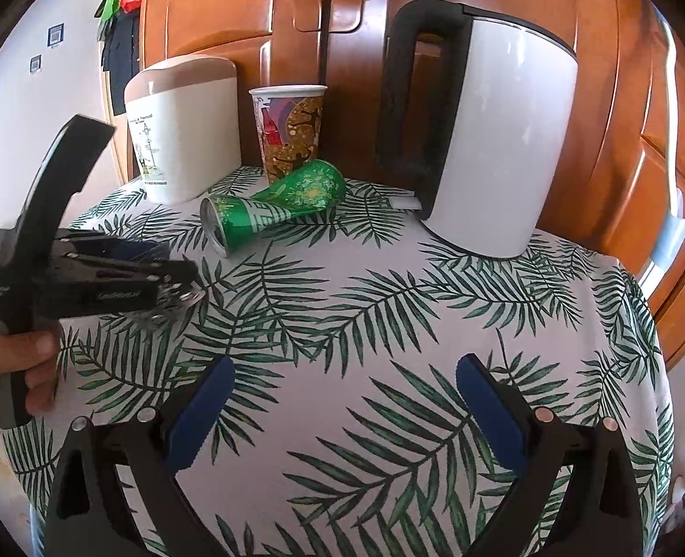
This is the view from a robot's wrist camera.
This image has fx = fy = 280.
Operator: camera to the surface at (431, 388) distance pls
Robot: 14.7 centimeters from the camera.
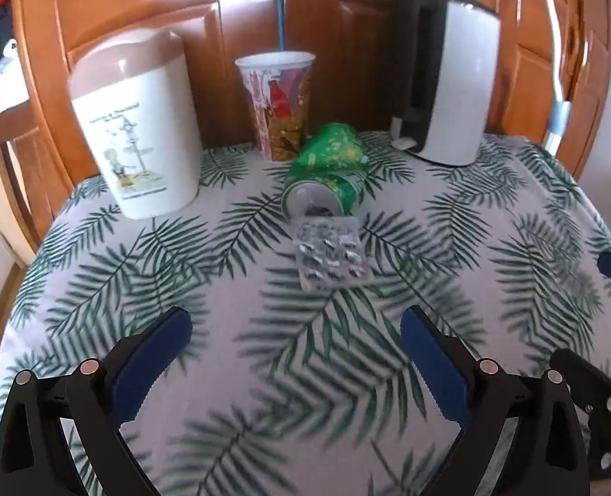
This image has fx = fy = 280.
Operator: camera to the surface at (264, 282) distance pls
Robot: 20.8 centimeters from the camera.
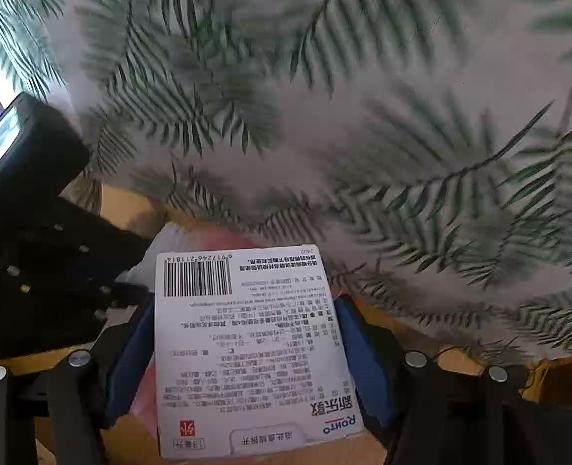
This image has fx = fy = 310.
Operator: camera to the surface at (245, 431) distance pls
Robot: 7.9 centimeters from the camera.
